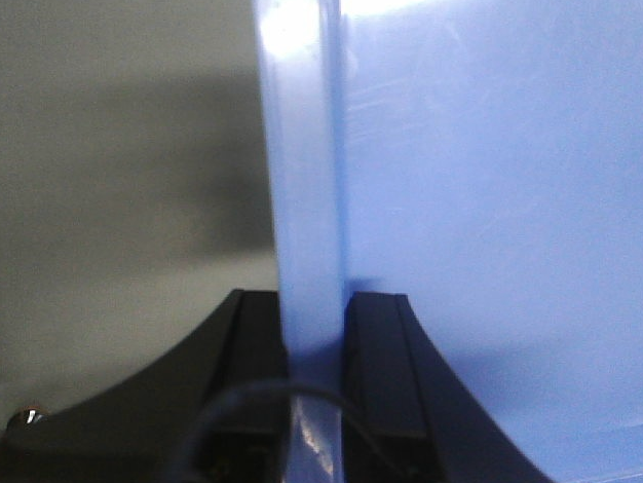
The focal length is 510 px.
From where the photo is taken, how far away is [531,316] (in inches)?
5.88

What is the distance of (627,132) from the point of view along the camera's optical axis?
0.131 meters

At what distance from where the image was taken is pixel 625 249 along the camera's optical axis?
0.145 metres

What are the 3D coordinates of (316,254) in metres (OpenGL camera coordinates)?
(-0.001, -0.002, -0.098)

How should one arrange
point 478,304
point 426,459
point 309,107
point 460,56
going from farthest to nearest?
point 478,304
point 460,56
point 309,107
point 426,459

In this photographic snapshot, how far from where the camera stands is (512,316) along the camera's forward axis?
0.488ft

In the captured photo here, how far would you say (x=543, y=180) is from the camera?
0.134 m

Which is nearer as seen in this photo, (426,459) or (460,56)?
(426,459)

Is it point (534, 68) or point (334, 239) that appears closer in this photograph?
point (334, 239)

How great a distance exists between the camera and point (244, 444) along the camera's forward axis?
7.3 cm

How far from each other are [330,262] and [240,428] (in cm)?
3.7

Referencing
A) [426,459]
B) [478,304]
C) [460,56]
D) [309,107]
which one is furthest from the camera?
[478,304]

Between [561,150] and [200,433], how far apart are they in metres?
0.110

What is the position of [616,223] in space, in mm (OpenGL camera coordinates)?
(80, 5, -141)

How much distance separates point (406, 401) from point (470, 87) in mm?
79

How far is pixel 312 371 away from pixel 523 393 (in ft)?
0.321

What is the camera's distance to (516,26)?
118 mm

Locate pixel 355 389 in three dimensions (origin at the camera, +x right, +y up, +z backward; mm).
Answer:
(6, -24, -85)

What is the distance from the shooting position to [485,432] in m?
0.073

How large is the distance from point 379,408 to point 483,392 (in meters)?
0.107

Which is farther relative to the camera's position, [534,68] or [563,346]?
[563,346]

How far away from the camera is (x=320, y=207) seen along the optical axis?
9.6cm
